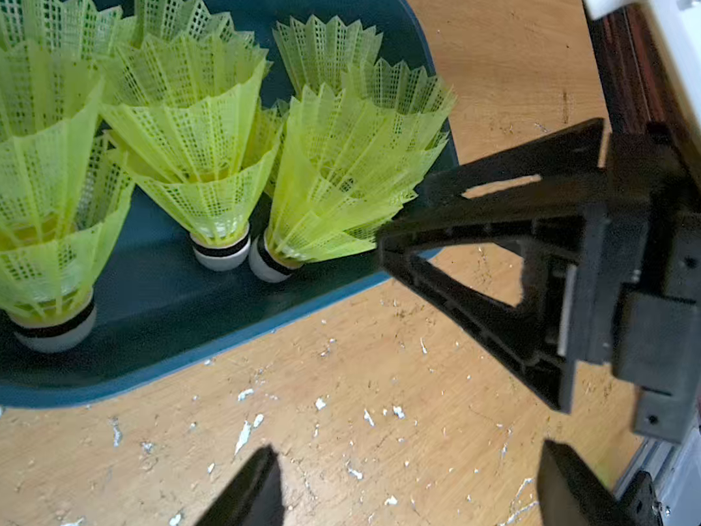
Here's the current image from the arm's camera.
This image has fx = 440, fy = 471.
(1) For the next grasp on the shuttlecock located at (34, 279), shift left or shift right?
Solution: left
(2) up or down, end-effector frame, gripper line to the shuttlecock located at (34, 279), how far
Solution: up: 1.1 cm
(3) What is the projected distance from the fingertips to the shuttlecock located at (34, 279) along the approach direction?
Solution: about 5.0 cm
